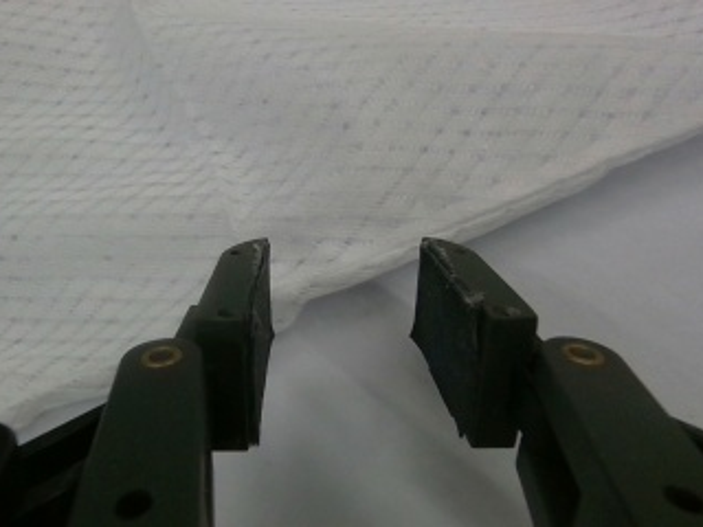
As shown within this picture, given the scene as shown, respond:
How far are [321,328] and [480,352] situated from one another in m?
0.05

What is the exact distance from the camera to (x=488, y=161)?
0.491ft

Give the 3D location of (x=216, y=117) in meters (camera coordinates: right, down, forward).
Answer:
(-0.049, -0.053, 0.170)

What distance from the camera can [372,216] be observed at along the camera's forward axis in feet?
0.45

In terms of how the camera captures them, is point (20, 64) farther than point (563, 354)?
Yes

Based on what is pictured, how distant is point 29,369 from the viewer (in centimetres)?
11.6

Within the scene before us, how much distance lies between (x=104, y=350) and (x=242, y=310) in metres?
0.07

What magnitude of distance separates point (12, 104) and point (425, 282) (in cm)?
18.4

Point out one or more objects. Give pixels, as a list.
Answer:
- mesh (183, 132)

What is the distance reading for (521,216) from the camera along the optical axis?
0.428 feet

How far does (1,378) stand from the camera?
115mm

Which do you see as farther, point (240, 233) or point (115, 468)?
point (240, 233)

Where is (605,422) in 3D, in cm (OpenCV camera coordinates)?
(3.0, 1.9, 5.8)

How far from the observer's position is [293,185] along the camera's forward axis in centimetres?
15.0

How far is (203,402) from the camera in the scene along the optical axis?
60 millimetres

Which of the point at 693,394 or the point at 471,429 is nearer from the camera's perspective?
the point at 471,429

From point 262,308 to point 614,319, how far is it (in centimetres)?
9.0

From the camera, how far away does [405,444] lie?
0.377 feet
